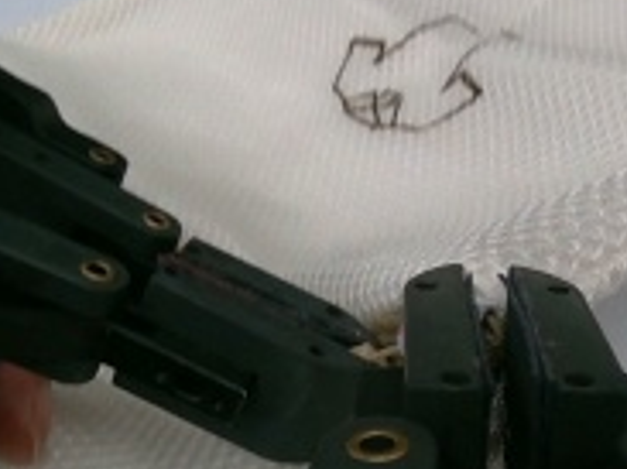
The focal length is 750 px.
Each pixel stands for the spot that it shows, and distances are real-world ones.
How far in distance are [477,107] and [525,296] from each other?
0.565 feet

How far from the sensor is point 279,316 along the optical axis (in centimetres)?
13.1

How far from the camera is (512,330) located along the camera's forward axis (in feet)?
0.301

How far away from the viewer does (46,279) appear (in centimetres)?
12.9

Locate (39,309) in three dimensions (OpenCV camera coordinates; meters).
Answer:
(-0.045, 0.013, 0.132)

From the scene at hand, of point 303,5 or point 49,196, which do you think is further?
point 303,5

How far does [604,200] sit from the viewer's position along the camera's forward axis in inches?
5.74

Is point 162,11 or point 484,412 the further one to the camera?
point 162,11

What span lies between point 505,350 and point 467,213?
0.416 ft

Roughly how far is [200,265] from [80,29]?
221 mm

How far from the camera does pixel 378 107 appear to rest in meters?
0.262

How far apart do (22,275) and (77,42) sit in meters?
0.213

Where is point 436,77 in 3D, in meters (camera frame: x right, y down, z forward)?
(0.045, -0.056, 0.270)

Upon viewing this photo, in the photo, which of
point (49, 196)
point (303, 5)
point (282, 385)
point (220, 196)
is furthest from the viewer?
point (303, 5)

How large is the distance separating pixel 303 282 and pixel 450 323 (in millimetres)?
111

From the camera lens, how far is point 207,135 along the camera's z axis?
0.873 ft

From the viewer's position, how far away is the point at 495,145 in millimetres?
239

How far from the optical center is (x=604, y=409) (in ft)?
0.229

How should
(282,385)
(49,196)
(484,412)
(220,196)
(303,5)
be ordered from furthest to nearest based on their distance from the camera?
(303,5), (220,196), (49,196), (282,385), (484,412)

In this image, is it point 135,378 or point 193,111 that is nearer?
point 135,378

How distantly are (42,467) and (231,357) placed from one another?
0.076m

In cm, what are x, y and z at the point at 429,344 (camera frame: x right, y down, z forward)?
(1.3, 1.3, 8.4)

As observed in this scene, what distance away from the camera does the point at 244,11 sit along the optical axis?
31.7cm
